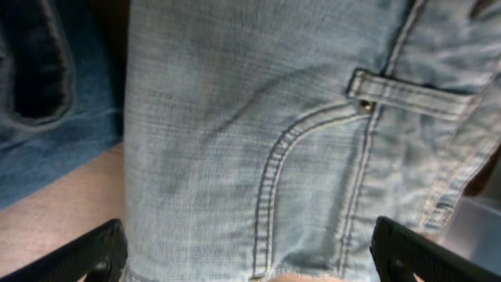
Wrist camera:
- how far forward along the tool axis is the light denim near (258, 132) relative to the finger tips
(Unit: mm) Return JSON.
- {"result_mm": 40}
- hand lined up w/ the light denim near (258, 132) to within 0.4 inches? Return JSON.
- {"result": false}
